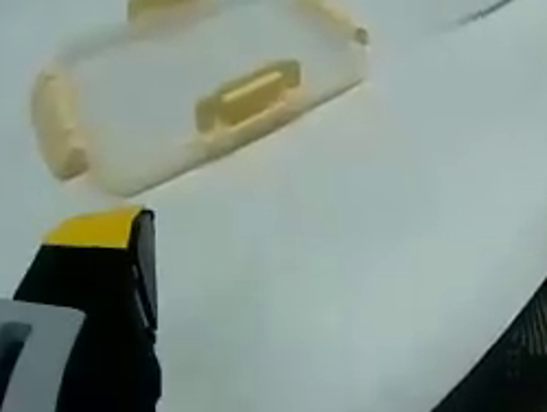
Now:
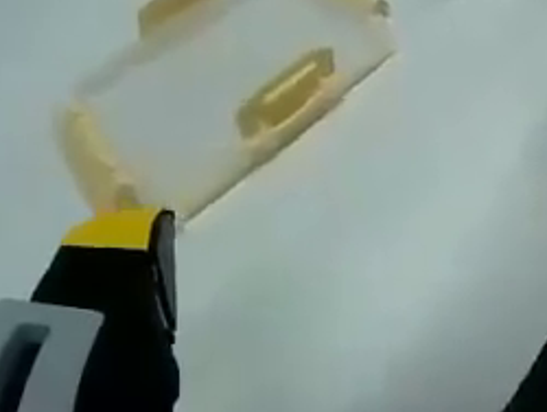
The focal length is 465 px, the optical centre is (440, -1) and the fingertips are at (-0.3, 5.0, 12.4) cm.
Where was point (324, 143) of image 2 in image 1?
[283, 150]
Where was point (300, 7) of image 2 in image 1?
[284, 22]
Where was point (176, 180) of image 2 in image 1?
[129, 157]
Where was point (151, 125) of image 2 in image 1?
[118, 102]
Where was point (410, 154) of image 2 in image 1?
[359, 175]
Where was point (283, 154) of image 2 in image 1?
[238, 153]
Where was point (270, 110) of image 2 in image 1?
[227, 109]
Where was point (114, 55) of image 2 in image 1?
[100, 31]
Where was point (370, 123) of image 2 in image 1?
[333, 140]
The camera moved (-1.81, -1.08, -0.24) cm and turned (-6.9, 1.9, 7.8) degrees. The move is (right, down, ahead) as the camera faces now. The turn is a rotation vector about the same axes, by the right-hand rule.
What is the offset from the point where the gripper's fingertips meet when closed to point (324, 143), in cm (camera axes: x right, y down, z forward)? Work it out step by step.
Match in image 1: (283, 150)
Lens distortion: too large to triangulate
Depth by eye ≈ 20.2 cm
Right of the camera ≈ -5.3 cm
Down from the camera ≈ 6.6 cm
Offset = (right, down, depth) − fingertips = (-5.3, 6.6, 20.2) − (-0.3, 5.0, 12.4) = (-5.0, 1.6, 7.8) cm
Between the fingers? no
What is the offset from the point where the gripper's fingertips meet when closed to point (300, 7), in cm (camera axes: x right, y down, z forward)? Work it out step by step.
Match in image 1: (284, 22)
Lens distortion: small
With the camera's turn undone = (284, 22) rotated by (6.9, -1.9, -7.8) degrees = (268, -12)
Shift in x = 268 − 300 = -32 px
Pixels from centre = 268 − 440 = -172 px
Depth = (focal length × move right − pixels from centre × move ahead) / shift = (465 × (-1.81) − (-172) × (-0.24)) / (-32) = (-841.65 − 41.28) / (-32) = -882.93 / (-32) = 27.6 cm
Right of the camera ≈ -8.5 cm
Down from the camera ≈ 0.5 cm
Offset = (right, down, depth) − fingertips = (-8.5, 0.5, 27.6) − (-0.3, 5.0, 12.4) = (-8.2, -4.5, 15.2) cm
Between the fingers? no
